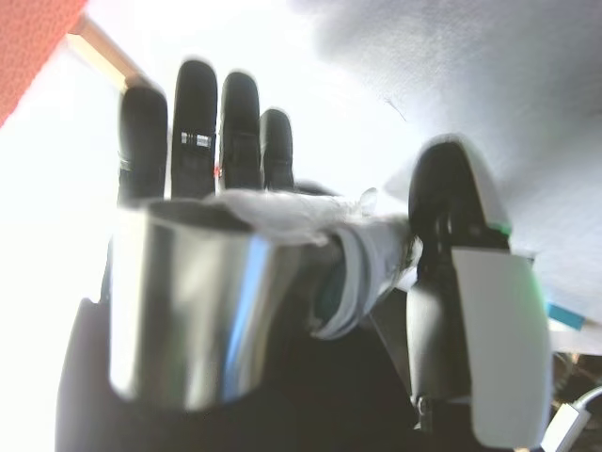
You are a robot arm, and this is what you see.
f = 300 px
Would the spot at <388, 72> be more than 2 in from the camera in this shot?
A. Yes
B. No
A
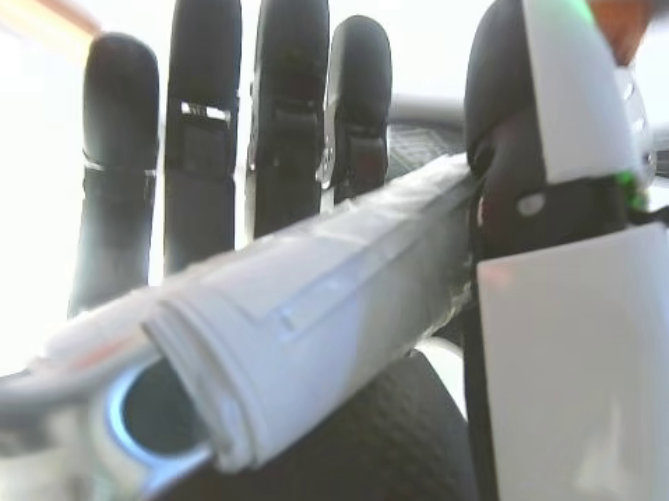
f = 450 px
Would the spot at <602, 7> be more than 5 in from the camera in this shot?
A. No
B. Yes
B
